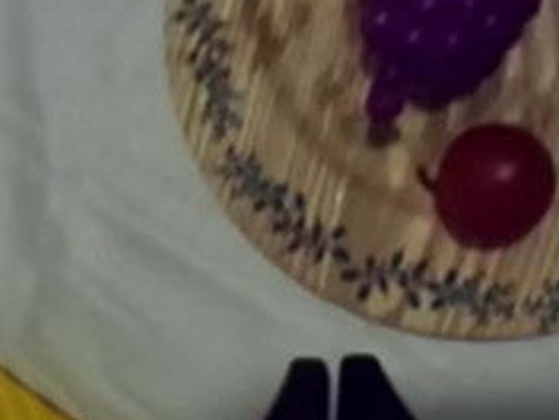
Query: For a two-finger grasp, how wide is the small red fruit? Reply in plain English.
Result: The width across the small red fruit works out to 5.6 centimeters.
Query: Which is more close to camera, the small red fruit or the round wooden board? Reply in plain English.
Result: The small red fruit and the round wooden board differ in depth, and the closer of them is the small red fruit.
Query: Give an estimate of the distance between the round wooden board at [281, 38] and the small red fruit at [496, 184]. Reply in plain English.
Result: From the round wooden board to the small red fruit it is 14.4 centimeters.
